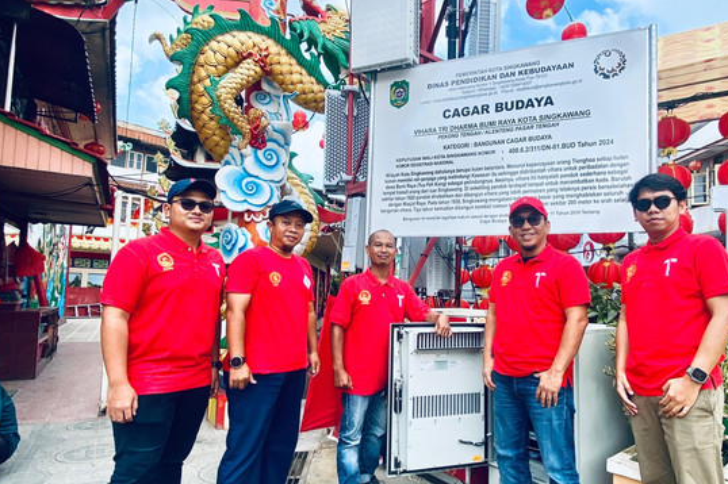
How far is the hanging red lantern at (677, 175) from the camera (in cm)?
534.0
